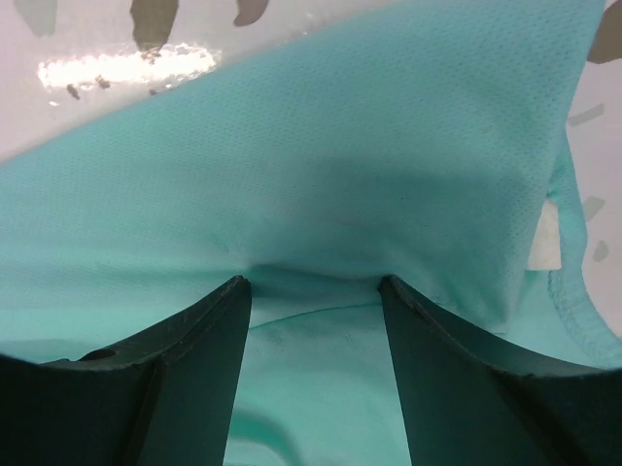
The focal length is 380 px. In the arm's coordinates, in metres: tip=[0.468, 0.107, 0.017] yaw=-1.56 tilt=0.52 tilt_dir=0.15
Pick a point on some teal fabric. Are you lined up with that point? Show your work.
Teal fabric: at (392, 143)
Where the gripper would land: (316, 280)
Gap right in the picture ≈ 0.026 m
Gap up in the picture ≈ 0.055 m
Picture right, in the arm's axes = (cos(yaw), sin(yaw)) = (cos(-1.56), sin(-1.56)) = (0.011, -1.000)
Picture up, in the arm's axes = (-sin(yaw), cos(yaw)) = (1.000, 0.011)
Move = gap right × picture right + gap up × picture up = 0.026 × (0.011, -1.000) + 0.055 × (1.000, 0.011) = (0.055, -0.025) m
Target = tip + move = (0.468, 0.107) + (0.055, -0.025) = (0.523, 0.082) m
Length of the move = √(0.055² + (-0.025)²) = 0.060 m
Lined up (within 0.02 m)? 0.060 ≥ 0.02, so no
